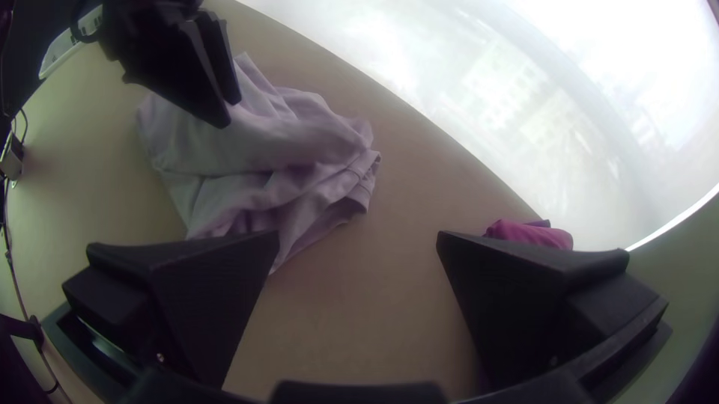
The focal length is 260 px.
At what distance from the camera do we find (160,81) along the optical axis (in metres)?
0.111

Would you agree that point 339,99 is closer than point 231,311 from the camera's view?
No

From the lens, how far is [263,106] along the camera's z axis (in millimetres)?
274

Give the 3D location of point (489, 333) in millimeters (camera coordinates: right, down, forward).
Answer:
(41, 51, 62)

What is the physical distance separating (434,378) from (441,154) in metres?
0.311

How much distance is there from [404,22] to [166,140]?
21.38 inches

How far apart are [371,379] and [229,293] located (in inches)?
9.06

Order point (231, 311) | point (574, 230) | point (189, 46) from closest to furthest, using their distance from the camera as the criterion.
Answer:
point (231, 311)
point (189, 46)
point (574, 230)

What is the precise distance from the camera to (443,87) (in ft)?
1.897

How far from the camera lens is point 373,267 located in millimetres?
268

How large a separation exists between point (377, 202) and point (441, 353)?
0.665 ft

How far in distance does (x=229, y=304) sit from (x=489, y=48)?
1.915ft

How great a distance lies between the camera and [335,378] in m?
0.196

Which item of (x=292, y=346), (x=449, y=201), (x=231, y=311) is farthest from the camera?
(x=449, y=201)

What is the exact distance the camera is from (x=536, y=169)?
1.740 ft

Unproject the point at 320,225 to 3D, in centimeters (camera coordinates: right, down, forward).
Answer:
(-4.3, 5.8, 27.1)

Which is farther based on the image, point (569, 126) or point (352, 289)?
point (569, 126)

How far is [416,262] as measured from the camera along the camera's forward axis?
11.12 inches

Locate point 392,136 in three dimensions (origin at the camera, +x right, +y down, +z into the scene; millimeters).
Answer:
(47, -51, 369)

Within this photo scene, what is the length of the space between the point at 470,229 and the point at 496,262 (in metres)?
0.288

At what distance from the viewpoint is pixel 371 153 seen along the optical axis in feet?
0.976

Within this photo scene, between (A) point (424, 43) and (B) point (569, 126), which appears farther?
(A) point (424, 43)

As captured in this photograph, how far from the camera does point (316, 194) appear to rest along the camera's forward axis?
240mm
